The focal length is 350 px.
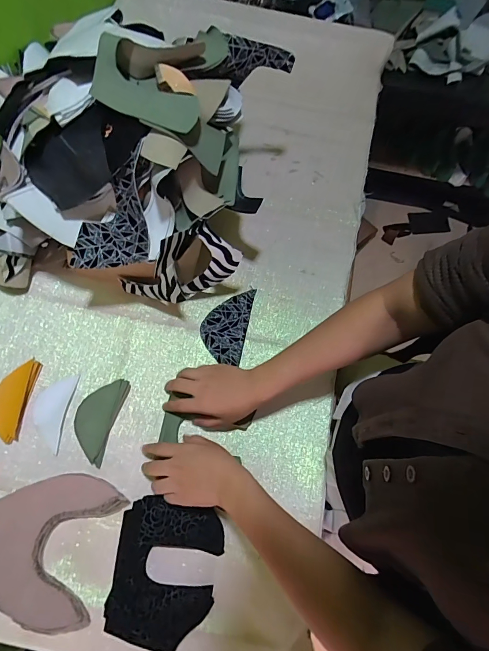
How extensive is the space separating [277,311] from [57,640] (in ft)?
1.668

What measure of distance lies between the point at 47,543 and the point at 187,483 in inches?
8.16

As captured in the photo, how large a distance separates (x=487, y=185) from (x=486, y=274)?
1.186m

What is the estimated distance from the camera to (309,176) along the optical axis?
661 millimetres

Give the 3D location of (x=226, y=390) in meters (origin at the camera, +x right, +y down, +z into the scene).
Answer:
(-0.024, 0.085, 0.465)

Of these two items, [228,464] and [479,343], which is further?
[228,464]

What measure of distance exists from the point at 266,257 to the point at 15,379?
43.1 cm

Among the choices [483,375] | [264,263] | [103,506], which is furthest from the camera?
[264,263]

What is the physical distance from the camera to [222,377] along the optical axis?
1.556ft

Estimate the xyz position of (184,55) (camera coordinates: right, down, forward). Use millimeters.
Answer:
(-73, -331, 434)

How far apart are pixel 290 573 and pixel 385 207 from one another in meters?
1.461

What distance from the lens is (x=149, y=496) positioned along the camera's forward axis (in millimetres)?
475

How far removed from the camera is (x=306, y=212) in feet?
2.099

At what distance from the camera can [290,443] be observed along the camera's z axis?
0.519 meters

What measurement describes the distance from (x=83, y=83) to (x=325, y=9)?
77.9cm

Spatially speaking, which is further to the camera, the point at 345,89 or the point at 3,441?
the point at 345,89

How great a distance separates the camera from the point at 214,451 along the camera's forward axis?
1.485 feet

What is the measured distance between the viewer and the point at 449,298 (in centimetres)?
31.3

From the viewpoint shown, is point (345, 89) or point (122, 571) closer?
point (122, 571)

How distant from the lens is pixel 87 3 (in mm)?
690

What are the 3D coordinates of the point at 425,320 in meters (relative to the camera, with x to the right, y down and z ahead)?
(0.184, -0.005, 0.359)

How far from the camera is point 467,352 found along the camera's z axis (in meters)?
0.253

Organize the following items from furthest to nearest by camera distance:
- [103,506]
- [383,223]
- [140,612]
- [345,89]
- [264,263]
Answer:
1. [383,223]
2. [345,89]
3. [264,263]
4. [103,506]
5. [140,612]
